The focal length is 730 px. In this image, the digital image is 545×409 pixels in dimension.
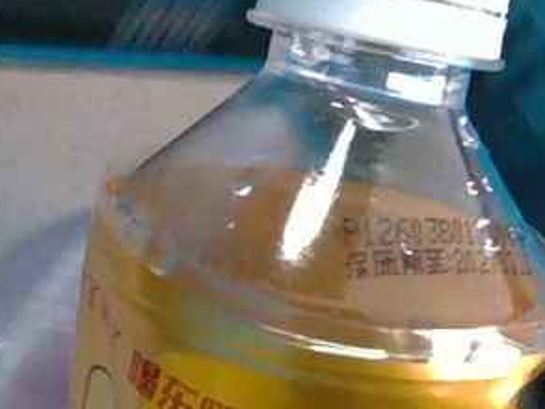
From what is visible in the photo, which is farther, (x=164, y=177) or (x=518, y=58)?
(x=518, y=58)

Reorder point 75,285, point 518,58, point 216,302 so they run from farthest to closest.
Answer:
point 518,58, point 75,285, point 216,302

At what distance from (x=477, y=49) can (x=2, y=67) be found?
0.686 m

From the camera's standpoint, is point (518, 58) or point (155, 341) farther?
point (518, 58)

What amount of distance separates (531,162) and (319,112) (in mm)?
762

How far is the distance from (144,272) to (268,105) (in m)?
0.027

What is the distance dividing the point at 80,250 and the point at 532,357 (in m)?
0.600

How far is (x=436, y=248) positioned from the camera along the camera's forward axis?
0.079m

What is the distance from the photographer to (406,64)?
0.087 metres

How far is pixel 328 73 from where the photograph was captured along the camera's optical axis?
89 millimetres

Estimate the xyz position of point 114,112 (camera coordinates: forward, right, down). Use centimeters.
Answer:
(75.7, -16.4, -9.6)

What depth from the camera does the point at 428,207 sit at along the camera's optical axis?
0.082m

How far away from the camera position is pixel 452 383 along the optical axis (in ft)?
0.242

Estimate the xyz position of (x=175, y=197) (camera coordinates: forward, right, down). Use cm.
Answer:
(8.3, -1.1, -0.1)

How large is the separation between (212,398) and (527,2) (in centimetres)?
79.2

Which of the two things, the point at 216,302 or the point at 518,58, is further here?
the point at 518,58

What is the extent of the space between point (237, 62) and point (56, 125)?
309mm

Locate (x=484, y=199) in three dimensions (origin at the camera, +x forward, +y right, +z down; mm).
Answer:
(88, 26, -1)

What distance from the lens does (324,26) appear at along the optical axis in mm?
87

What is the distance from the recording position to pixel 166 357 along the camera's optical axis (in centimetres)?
7.6

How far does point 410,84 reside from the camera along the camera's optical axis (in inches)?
3.45

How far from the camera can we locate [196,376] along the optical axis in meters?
0.074

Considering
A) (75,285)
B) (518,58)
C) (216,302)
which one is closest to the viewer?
(216,302)
